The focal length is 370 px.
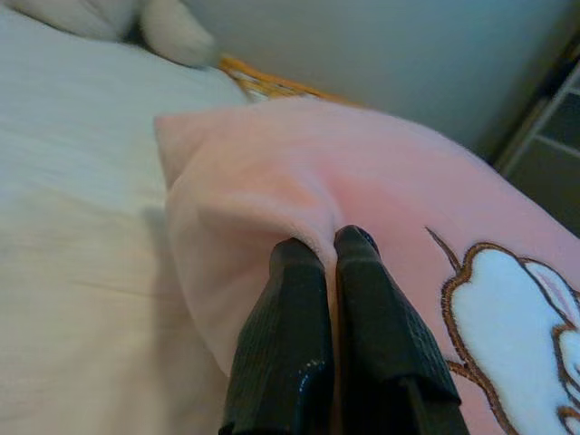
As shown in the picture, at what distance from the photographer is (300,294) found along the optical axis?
6.9 cm

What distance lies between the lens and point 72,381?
0.178 m

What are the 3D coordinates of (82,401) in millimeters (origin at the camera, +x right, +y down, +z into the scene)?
(-99, 87, 172)

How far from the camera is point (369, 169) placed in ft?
0.493

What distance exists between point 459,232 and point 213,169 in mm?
102

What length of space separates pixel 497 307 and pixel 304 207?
0.071 m

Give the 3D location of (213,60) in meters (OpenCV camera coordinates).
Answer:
(-0.222, -0.436, 1.027)

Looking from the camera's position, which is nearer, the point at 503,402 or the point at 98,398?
the point at 503,402

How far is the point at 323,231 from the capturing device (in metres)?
0.092

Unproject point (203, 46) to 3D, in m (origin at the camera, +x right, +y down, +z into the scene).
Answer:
(-0.238, -0.452, 0.978)

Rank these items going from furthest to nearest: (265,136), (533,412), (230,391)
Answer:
(265,136) > (533,412) > (230,391)

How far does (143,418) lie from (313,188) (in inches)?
5.60

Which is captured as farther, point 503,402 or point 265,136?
point 265,136

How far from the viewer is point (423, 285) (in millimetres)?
112

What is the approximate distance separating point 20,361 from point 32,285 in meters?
0.053

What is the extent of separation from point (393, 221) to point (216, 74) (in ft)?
3.017

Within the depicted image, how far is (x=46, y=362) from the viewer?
0.598 ft

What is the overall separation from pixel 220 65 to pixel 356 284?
1.121 m

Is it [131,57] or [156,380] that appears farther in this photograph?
[131,57]

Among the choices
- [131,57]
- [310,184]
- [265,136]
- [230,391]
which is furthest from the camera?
[131,57]

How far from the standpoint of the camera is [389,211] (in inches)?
5.22

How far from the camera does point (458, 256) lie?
12.8 centimetres

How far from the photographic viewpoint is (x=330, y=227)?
0.321ft
